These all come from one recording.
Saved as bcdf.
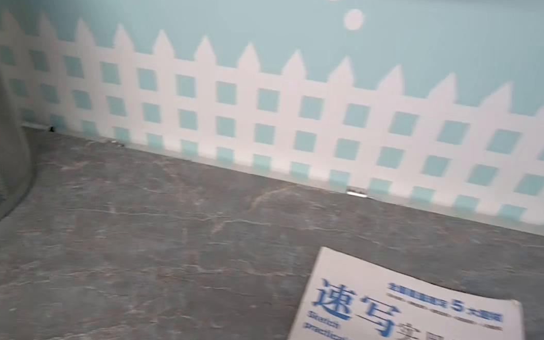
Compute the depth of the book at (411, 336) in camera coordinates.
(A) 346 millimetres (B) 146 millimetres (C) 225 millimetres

(A)

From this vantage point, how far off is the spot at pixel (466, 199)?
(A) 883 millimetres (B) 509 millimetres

(B)

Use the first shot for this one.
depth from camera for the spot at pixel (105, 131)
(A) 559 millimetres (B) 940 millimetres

(A)

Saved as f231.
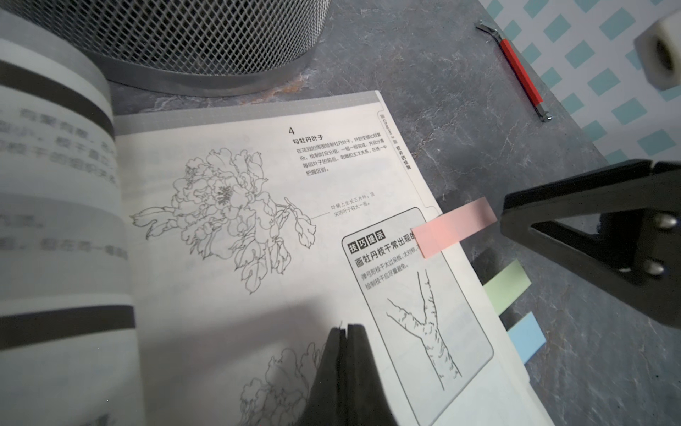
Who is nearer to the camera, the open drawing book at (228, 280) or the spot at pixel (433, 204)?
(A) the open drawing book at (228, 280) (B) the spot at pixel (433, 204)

(A)

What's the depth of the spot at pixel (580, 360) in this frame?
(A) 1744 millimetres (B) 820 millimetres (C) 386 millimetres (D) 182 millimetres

(D)

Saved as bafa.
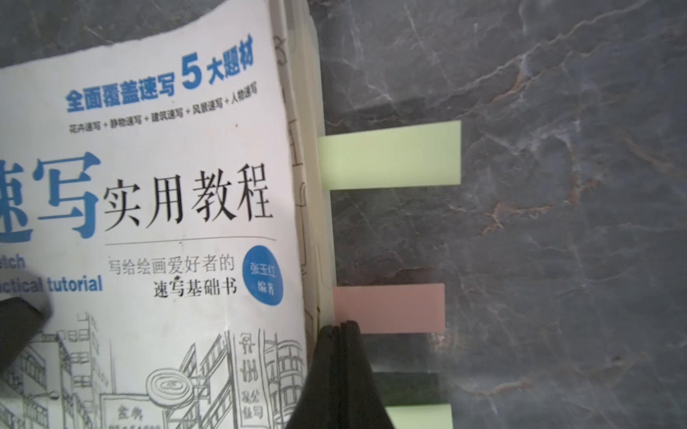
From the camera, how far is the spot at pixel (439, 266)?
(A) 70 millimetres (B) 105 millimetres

(B)

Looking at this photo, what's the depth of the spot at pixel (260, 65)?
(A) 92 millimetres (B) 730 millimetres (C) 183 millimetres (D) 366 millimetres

(A)

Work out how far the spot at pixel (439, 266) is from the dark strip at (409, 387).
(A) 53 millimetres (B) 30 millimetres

(A)

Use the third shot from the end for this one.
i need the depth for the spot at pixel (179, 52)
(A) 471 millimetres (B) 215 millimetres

(A)

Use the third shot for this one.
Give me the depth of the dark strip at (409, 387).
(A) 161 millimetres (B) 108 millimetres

(B)

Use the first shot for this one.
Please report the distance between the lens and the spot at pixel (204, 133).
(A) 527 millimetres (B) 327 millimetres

(A)

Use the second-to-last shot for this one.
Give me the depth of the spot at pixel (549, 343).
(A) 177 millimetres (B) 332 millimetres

(A)

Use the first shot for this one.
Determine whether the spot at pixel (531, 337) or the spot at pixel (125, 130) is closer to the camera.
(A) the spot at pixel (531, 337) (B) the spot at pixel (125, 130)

(A)

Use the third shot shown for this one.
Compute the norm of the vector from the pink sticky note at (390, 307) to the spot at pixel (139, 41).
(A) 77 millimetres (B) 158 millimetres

(B)

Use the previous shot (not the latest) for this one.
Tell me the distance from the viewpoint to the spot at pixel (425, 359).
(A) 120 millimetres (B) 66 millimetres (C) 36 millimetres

(A)

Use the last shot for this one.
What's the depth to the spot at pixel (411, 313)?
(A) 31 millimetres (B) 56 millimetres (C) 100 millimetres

(C)

